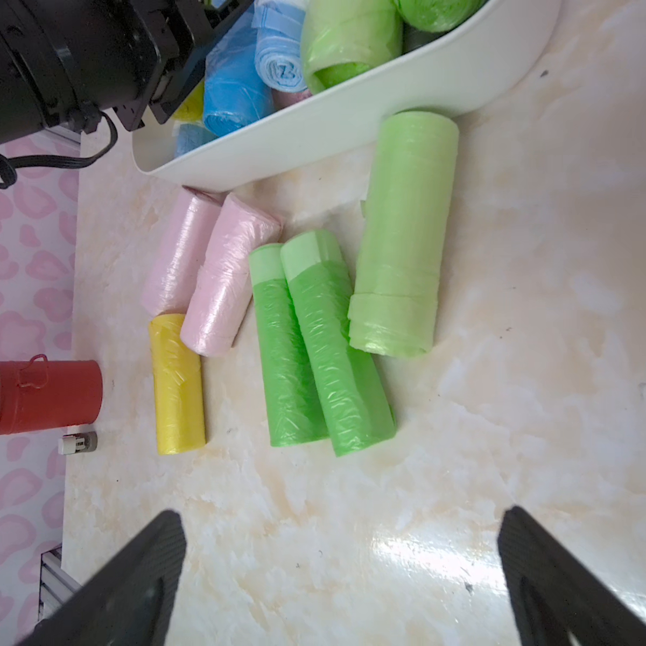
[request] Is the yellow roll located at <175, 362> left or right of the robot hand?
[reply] Left.
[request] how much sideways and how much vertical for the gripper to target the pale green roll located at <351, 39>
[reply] Right: 7 mm, up: 128 mm.
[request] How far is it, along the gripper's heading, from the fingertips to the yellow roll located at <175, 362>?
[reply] 245 mm.
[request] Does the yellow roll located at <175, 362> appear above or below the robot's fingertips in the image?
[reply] Above.
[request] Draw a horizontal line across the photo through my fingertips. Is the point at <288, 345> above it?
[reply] Yes.
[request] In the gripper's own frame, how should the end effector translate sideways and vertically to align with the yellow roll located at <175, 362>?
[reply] Left: 162 mm, down: 105 mm.
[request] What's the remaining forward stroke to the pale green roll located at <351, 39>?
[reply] 169 mm.
